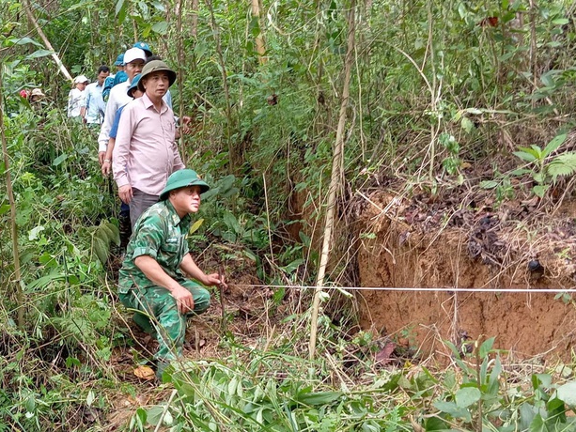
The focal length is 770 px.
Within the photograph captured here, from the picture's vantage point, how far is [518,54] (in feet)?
16.9

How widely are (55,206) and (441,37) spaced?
3213 millimetres

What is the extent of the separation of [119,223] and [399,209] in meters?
2.37

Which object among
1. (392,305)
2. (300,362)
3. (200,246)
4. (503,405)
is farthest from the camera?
(200,246)

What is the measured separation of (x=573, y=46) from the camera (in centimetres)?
515

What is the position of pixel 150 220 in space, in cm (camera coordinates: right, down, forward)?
(-83, 3, 465)

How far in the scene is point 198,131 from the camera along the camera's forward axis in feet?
23.2

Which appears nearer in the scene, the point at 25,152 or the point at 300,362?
the point at 300,362

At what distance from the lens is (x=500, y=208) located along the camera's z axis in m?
4.58

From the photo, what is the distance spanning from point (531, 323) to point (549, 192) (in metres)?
0.80

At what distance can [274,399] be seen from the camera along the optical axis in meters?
3.53

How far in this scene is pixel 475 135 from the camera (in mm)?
5192

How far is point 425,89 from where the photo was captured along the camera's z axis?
5463 millimetres

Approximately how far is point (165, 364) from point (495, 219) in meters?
2.13

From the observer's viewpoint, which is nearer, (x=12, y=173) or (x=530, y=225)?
(x=530, y=225)

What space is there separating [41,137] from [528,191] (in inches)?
167

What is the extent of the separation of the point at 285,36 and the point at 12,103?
2038 mm

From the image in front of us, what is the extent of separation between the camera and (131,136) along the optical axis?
5350 mm

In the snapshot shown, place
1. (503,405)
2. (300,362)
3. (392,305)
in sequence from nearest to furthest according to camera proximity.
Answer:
(503,405)
(300,362)
(392,305)

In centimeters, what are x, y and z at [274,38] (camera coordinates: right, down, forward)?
(-10, -141, 612)

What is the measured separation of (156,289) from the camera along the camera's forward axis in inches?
189

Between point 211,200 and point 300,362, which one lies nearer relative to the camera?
point 300,362

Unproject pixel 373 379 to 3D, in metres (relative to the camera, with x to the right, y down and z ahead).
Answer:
(0.46, 0.89, 4.17)
